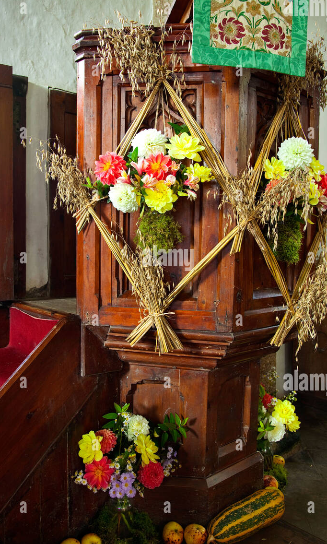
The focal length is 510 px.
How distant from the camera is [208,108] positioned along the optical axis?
8.32 feet

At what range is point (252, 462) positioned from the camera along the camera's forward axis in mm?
3063

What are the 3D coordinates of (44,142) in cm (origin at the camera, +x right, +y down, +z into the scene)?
(-86, -93, 374)

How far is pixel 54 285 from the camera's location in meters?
3.85

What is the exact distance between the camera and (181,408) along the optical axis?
2819 millimetres

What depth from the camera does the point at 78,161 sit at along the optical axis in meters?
2.70

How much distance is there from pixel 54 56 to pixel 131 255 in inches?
78.6

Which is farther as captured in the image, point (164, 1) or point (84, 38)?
point (164, 1)

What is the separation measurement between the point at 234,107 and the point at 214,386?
1448mm

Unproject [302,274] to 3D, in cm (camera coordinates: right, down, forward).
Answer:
(79, 1, 291)

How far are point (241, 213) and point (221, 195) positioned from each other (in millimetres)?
159

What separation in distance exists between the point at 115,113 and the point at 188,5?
673 millimetres

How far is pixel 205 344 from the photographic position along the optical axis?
2575mm

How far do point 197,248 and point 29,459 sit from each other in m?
1.33

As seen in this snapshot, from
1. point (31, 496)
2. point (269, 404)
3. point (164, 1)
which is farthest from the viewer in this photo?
point (164, 1)

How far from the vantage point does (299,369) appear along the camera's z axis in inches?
214

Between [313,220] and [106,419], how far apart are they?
1.66m

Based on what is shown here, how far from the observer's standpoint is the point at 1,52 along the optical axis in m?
3.50

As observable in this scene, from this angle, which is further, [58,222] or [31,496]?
[58,222]

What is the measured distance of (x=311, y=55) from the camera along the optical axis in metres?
2.75

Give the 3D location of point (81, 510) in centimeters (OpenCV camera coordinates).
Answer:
(-44, 128, 274)

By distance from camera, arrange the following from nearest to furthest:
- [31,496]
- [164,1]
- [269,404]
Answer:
1. [31,496]
2. [269,404]
3. [164,1]

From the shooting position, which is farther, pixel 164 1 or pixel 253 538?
pixel 164 1
